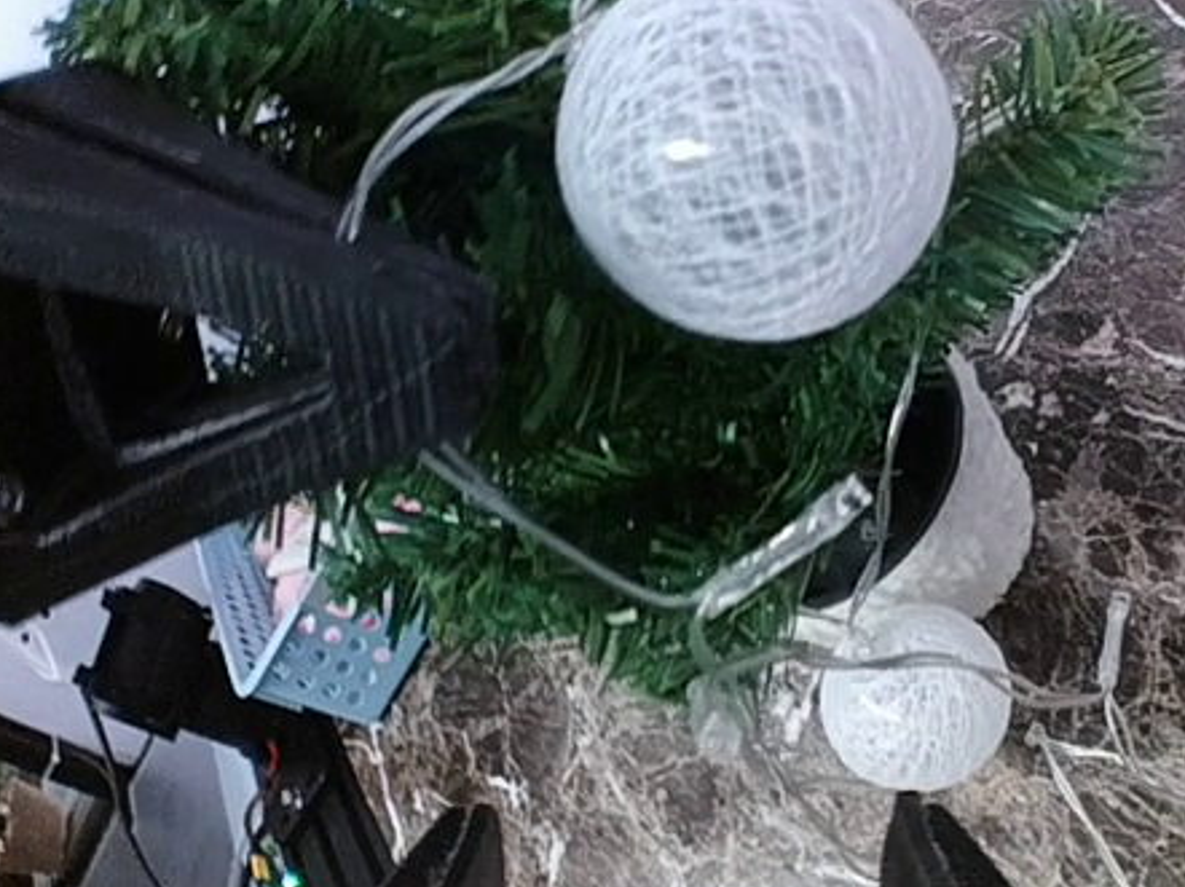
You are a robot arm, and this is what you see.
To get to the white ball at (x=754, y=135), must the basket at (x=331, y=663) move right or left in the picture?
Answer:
right
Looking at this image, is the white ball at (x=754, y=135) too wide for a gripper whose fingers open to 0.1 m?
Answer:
No.
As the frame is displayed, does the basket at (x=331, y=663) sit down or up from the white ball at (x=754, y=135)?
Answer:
down
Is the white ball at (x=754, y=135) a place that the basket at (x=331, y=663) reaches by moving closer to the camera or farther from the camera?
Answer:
closer
